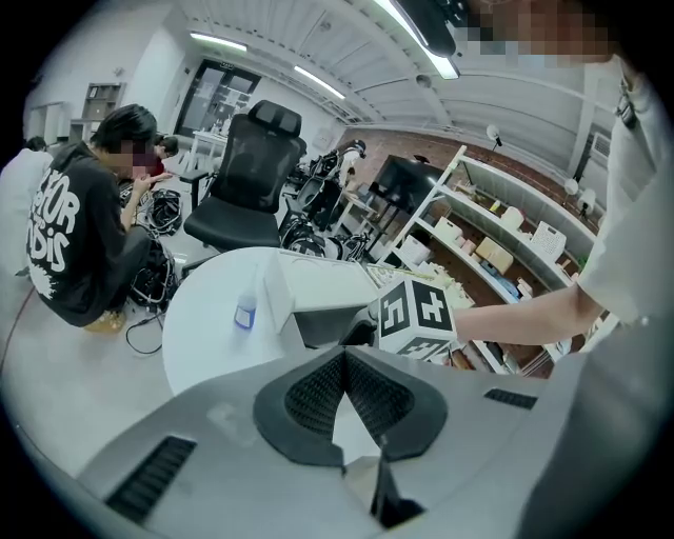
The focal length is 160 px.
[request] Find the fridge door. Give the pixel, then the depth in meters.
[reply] no fridge door in this image
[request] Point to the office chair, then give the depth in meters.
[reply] (249,175), 0.84 m
